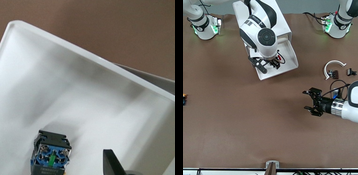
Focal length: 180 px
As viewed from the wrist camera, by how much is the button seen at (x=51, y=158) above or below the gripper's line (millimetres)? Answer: 14 millimeters down.
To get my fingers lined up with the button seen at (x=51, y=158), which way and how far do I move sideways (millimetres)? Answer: 1 millimeter to the right.
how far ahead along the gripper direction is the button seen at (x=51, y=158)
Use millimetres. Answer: 16 millimeters.
